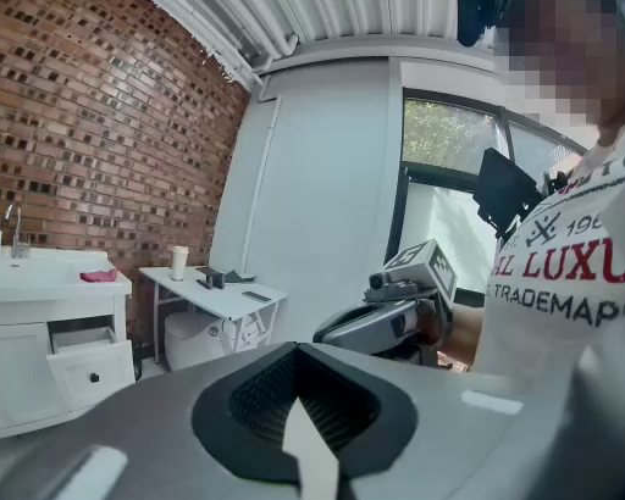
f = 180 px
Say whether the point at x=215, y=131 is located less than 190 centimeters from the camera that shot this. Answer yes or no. yes
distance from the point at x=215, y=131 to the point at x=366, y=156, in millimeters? ~1293 millimeters
